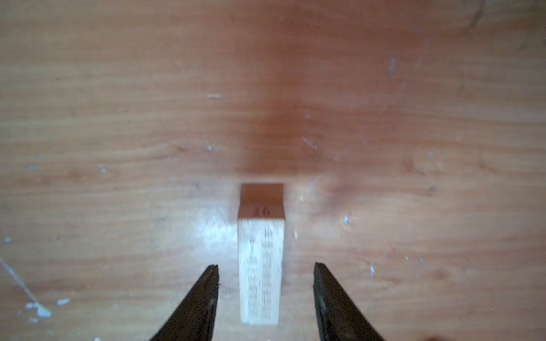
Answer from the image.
(1) What's the sideways correction so the jaws line up with the plain wood block? In inches, please. Digits only. Count left as positive.
Solution: 0.2
(2) Report the depth value at the plain wood block. In inches, please. Digits only.
Solution: 4.1
